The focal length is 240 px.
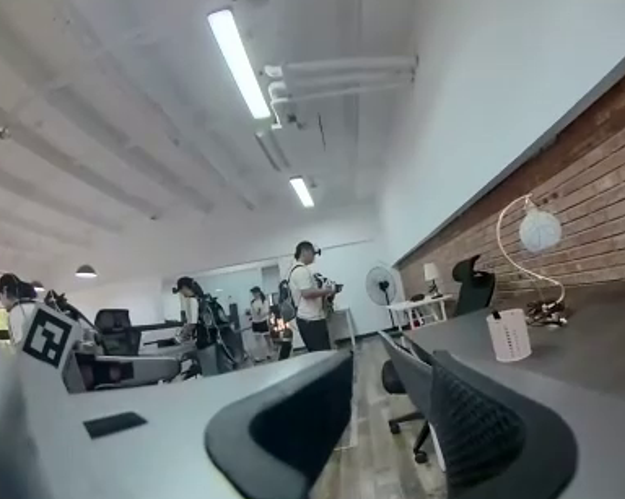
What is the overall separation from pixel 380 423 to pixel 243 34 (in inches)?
121.92

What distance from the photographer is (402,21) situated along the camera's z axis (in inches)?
61.22

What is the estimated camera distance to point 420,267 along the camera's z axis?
3371 millimetres

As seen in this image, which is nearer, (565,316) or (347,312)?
(565,316)

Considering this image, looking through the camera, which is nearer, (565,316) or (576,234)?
(565,316)

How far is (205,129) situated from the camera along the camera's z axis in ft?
10.92

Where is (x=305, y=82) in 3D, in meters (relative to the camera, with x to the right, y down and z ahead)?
(-0.143, -1.460, 1.953)

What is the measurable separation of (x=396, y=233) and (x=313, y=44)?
117.49 inches

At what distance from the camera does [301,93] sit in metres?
2.10

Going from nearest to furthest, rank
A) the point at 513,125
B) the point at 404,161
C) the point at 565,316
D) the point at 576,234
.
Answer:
the point at 565,316 → the point at 576,234 → the point at 513,125 → the point at 404,161

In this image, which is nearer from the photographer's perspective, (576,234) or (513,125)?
(576,234)

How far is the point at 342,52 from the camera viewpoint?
209.5 cm

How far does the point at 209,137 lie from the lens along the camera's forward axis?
3.53 metres

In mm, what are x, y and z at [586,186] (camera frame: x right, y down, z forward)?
(1068, -250, 561)

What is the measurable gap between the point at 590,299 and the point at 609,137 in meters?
0.62

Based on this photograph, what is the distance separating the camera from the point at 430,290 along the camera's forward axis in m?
2.42

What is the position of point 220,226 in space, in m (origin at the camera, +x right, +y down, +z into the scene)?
(-2.279, -0.536, 6.244)

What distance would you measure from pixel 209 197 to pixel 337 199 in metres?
2.97

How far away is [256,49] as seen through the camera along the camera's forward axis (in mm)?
2060

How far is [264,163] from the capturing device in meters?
4.43

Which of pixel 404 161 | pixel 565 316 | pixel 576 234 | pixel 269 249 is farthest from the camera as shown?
pixel 269 249

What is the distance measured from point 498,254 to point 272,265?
507.5 cm

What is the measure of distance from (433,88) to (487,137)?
31.79 inches
